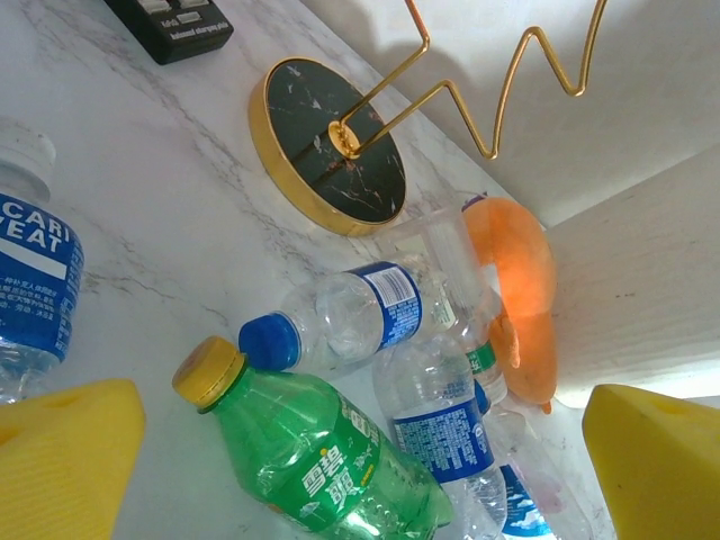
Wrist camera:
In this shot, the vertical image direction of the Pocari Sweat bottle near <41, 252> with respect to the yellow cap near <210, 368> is up.
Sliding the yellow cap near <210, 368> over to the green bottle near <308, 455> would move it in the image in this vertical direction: down.
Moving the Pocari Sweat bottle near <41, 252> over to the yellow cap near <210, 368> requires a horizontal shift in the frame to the right.
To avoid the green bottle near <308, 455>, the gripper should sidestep right.
